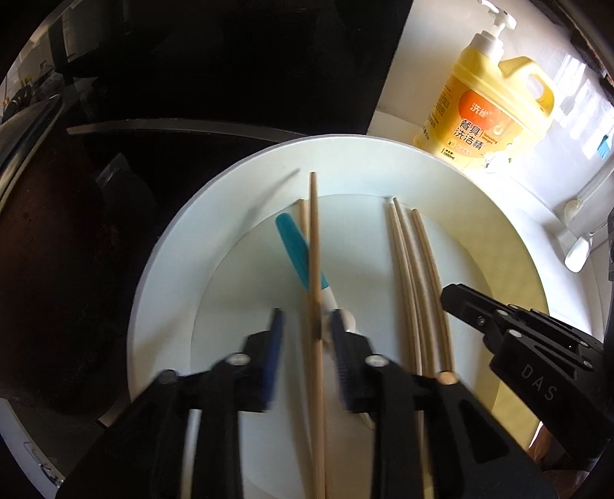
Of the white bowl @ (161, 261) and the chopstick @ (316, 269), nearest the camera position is the white bowl.
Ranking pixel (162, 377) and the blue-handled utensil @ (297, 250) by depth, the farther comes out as the blue-handled utensil @ (297, 250).
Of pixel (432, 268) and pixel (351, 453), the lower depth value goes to pixel (351, 453).
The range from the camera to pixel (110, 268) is 4 inches.
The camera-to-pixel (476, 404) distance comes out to 2 inches.
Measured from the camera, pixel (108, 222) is 5 inches away.
